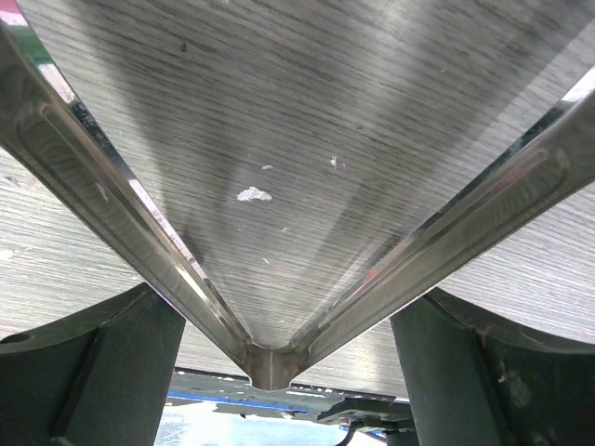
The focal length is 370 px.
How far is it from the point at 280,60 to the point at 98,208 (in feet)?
0.167

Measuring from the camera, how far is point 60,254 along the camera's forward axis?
0.140 meters

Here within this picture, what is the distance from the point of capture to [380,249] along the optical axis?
0.136 metres

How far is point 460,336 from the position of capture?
8.0cm

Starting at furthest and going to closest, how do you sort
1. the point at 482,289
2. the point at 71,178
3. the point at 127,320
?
the point at 482,289
the point at 127,320
the point at 71,178

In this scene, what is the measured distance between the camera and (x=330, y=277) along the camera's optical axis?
0.152 metres

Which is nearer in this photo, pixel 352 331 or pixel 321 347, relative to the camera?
pixel 352 331

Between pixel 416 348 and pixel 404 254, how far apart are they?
0.094ft

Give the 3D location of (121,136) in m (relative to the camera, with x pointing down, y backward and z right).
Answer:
(-0.024, -0.094, -0.044)

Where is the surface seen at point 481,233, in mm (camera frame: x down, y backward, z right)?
(1, -86, 44)

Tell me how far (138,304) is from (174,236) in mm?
26

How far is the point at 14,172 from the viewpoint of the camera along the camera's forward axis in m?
0.105

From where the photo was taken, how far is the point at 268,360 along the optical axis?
0.682ft

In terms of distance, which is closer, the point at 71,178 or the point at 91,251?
the point at 71,178

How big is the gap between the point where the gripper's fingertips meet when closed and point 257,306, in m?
0.036

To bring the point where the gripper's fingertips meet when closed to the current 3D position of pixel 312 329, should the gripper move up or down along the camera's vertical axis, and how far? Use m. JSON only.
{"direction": "down", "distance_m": 0.033}

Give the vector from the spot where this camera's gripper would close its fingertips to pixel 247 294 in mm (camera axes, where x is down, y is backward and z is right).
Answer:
(12, -16, -18)

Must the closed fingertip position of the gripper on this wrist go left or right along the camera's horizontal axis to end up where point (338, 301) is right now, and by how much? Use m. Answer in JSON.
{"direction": "right", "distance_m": 0.023}

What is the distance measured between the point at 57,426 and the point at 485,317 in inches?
3.75

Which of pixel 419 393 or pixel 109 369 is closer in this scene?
pixel 109 369

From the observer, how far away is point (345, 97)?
85 mm

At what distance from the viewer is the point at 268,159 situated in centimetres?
10.1

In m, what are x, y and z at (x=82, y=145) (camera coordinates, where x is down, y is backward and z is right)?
(-0.017, -0.073, -0.043)

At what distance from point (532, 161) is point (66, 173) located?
0.308ft

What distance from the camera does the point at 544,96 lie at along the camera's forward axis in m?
0.084

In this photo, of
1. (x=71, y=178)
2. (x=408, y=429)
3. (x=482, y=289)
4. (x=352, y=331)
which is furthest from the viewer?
(x=408, y=429)

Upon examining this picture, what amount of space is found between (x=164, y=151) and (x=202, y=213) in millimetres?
27
